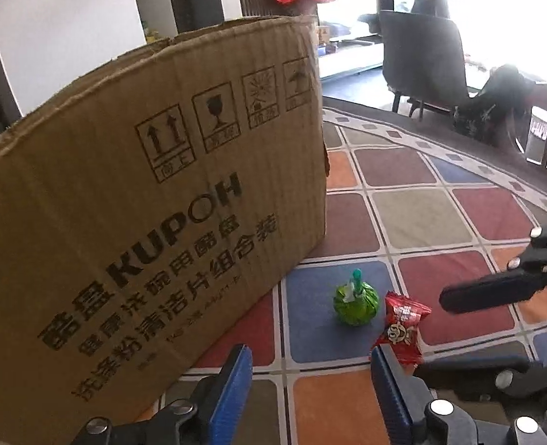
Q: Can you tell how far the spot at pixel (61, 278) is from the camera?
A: Maybe 82 millimetres.
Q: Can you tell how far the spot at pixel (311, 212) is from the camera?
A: Maybe 181 millimetres.
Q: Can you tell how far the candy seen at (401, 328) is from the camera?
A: Maybe 139 millimetres.
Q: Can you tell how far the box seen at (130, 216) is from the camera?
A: Maybe 96 millimetres.
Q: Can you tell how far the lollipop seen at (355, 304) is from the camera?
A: Maybe 148 millimetres.
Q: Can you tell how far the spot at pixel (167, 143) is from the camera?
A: Maybe 95 millimetres.
